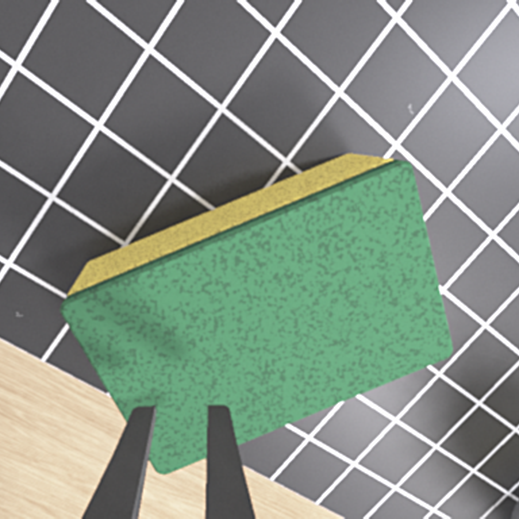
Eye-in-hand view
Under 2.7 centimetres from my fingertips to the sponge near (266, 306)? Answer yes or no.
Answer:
No
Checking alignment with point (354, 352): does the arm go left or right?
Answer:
Right
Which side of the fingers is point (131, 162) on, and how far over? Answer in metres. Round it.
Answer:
0.02 metres left
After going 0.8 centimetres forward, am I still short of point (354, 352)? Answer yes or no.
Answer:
Yes
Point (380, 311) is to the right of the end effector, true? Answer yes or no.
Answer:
Yes
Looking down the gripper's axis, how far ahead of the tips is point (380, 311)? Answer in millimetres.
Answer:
21 millimetres
